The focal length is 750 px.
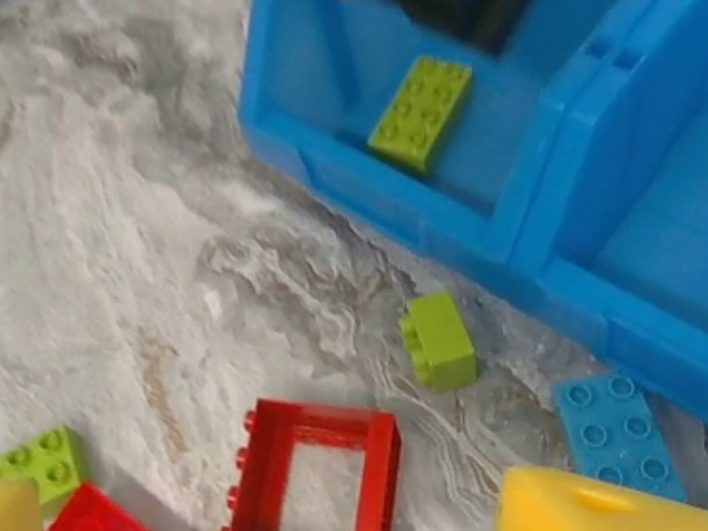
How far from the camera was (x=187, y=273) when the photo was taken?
0.39 metres

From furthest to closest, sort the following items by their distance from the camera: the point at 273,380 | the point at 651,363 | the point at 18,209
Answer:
the point at 18,209
the point at 273,380
the point at 651,363

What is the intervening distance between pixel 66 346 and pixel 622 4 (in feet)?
0.98

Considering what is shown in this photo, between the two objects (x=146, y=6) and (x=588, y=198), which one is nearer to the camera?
(x=588, y=198)

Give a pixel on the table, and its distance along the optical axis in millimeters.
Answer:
(29, 263), 408 millimeters

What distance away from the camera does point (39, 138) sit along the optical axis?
0.46m

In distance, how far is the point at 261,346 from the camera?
36.1cm

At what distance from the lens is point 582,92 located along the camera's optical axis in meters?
0.27

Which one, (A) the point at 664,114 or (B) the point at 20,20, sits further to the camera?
(B) the point at 20,20

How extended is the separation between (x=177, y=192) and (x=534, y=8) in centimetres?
23.2

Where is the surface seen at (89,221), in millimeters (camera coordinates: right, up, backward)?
(-152, 25, -417)

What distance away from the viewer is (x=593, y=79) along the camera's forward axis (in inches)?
10.59

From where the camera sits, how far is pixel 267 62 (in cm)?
34.4

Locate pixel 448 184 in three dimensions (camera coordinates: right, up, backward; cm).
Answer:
(4.7, 4.1, -38.9)

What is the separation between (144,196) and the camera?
42.0 centimetres

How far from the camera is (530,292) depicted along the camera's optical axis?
30.7cm

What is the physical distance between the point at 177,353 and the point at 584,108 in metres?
0.22

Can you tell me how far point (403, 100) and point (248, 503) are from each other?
0.709 feet
